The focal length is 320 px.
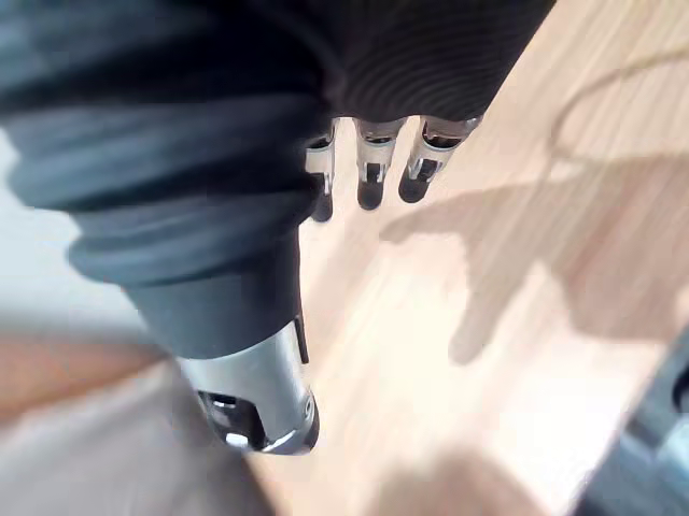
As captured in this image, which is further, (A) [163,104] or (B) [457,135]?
(B) [457,135]

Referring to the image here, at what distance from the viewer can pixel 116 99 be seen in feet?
0.142

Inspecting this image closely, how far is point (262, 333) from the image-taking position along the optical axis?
0.211 feet

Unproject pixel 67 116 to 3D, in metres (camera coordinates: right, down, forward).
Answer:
(-0.037, -0.021, 0.044)

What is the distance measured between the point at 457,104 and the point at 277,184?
0.179ft

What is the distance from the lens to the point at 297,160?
0.057 m

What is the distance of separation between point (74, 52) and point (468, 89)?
7.5cm

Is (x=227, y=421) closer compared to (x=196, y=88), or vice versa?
(x=196, y=88)

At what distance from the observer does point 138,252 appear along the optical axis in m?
0.053

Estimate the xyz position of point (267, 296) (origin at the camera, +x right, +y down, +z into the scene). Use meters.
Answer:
(-0.013, 0.005, 0.063)

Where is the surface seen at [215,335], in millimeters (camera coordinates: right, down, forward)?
(-23, 12, 61)

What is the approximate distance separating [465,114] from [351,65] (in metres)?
0.041

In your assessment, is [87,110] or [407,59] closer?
[87,110]

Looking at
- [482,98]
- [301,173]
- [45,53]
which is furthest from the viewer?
[482,98]

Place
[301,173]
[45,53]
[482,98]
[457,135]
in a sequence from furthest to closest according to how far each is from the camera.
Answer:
[457,135], [482,98], [301,173], [45,53]

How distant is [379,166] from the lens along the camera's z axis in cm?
17.0

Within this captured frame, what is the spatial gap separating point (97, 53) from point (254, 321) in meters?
0.046

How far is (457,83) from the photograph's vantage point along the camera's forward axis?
2.89 inches

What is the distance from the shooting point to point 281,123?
2.02 inches

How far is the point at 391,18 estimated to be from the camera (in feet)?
0.179

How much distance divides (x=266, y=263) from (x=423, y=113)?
0.057 metres

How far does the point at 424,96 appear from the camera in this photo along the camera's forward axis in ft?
0.248
